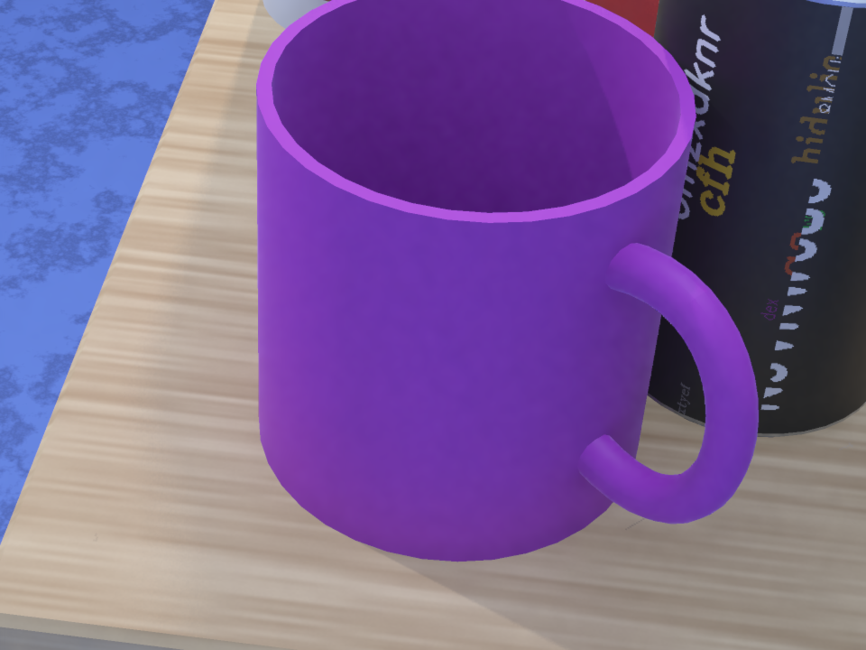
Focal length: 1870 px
1. Which is farther away in this picture, the spot at pixel (x=765, y=378) or the spot at pixel (x=144, y=189)?
the spot at pixel (x=144, y=189)
2. For this image, determine the depth of the mug at (x=479, y=319). In centimetres, please.
about 35.7 cm
3. What's the camera depth reading for the spot at pixel (x=384, y=259) in centimetres?
about 35.2 cm
4. How far back from the lens is the spot at pixel (x=356, y=373) in centimetres?
about 37.4 cm
5. Tell me how far into the scene the spot at pixel (x=517, y=268) sits, measured from the camera. In centimetres, please.
about 35.0 cm
6. quick q: the spot at pixel (x=388, y=393) under 20 cm from the cam?
no
7. How far does the mug at (x=479, y=319) sit from the spot at pixel (x=384, y=259) in centimetres?
about 2.2 cm
